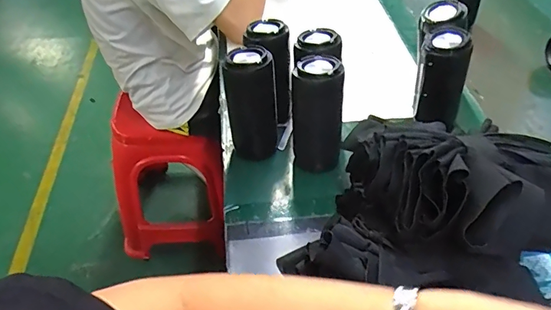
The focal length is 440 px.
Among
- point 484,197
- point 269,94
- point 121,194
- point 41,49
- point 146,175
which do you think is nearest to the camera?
point 484,197

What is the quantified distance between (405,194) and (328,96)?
0.569 feet

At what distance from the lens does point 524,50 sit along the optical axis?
0.85 m

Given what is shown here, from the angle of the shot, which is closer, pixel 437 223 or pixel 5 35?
pixel 437 223

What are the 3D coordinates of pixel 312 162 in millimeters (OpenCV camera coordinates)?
(49, 11, 589)

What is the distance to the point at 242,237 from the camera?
1.697ft

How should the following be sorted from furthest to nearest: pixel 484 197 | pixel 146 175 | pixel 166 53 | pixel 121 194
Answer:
pixel 146 175 → pixel 121 194 → pixel 166 53 → pixel 484 197

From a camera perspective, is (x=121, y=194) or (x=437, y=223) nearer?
(x=437, y=223)

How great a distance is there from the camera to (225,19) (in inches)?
29.35

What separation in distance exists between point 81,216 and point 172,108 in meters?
0.63

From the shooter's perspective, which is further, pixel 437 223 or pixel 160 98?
pixel 160 98

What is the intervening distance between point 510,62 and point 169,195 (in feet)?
3.44

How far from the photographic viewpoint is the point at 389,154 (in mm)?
417

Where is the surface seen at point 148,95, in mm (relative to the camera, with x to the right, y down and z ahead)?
(-279, -131, 969)

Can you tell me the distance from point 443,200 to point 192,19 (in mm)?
575

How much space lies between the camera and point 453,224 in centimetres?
36.7

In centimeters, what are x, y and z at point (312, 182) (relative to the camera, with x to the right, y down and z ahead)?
(5.2, 3.8, 61.5)

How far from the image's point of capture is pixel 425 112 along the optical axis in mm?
595

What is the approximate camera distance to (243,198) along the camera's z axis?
0.56m

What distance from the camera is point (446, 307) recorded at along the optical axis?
272 millimetres

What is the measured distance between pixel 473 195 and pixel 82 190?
4.197ft

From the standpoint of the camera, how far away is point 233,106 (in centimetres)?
54.8

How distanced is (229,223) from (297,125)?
0.15 m
